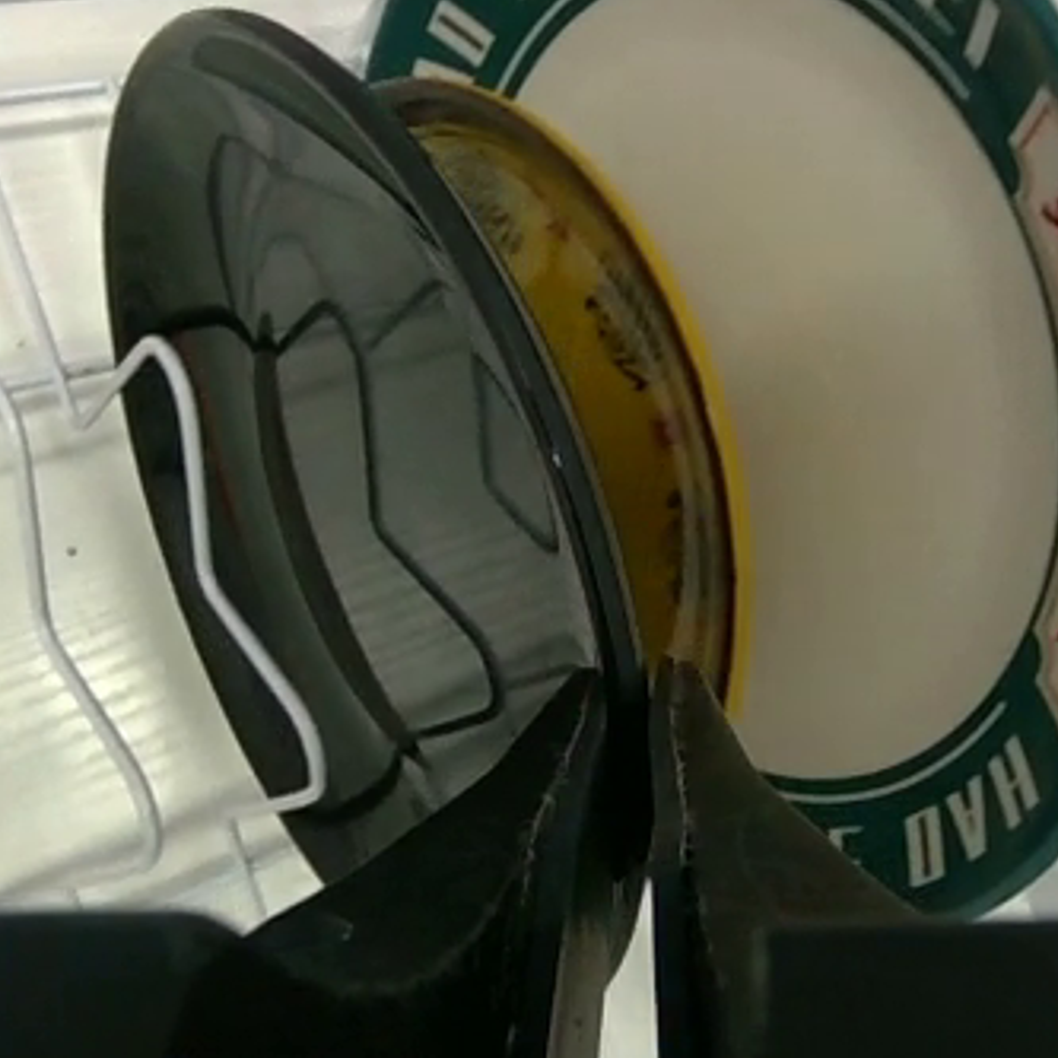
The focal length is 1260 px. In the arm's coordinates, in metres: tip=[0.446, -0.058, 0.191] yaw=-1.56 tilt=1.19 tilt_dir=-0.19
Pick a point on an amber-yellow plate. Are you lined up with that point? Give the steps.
Amber-yellow plate: pixel (668, 443)
Where the gripper would land, going straight down: (635, 692)
Gap right in the picture ≈ 0.024 m
Gap up in the picture ≈ 0.047 m
Picture right, in the arm's axes = (cos(yaw), sin(yaw)) = (cos(-1.56), sin(-1.56)) = (0.011, -1.000)
Picture up, in the arm's axes = (-sin(yaw), cos(yaw)) = (1.000, 0.011)
Move = gap right × picture right + gap up × picture up = 0.024 × (0.011, -1.000) + 0.047 × (1.000, 0.011) = (0.047, -0.023) m
Target = tip + move = (0.446, -0.058) + (0.047, -0.023) = (0.493, -0.081) m
Length of the move = √(0.047² + (-0.023)²) = 0.052 m
Lined up (within 0.02 m)? 0.052 ≥ 0.02, so no
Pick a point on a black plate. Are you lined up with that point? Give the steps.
Black plate: pixel (341, 522)
Where the gripper would land, going straight down: (635, 692)
Gap right in the picture ≈ -0.022 m
Gap up in the picture ≈ 0.036 m
Picture right, in the arm's axes = (cos(yaw), sin(yaw)) = (cos(-1.56), sin(-1.56)) = (0.011, -1.000)
Picture up, in the arm's axes = (-sin(yaw), cos(yaw)) = (1.000, 0.011)
Move = gap right × picture right + gap up × picture up = -0.022 × (0.011, -1.000) + 0.036 × (1.000, 0.011) = (0.036, 0.022) m
Target = tip + move = (0.446, -0.058) + (0.036, 0.022) = (0.482, -0.036) m
Length of the move = √(0.036² + 0.022²) = 0.042 m
Lined up (within 0.02 m)? 0.042 ≥ 0.02, so no
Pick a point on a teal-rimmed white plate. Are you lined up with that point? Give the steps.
Teal-rimmed white plate: pixel (865, 332)
Where the gripper would land, going straight down: (635, 692)
Gap right in the picture ≈ 0.050 m
Gap up in the picture ≈ 0.063 m
Picture right, in the arm's axes = (cos(yaw), sin(yaw)) = (cos(-1.56), sin(-1.56)) = (0.011, -1.000)
Picture up, in the arm's axes = (-sin(yaw), cos(yaw)) = (1.000, 0.011)
Move = gap right × picture right + gap up × picture up = 0.050 × (0.011, -1.000) + 0.063 × (1.000, 0.011) = (0.064, -0.049) m
Target = tip + move = (0.446, -0.058) + (0.064, -0.049) = (0.510, -0.107) m
Length of the move = √(0.064² + (-0.049)²) = 0.081 m
Lined up (within 0.02 m)? 0.081 ≥ 0.02, so no
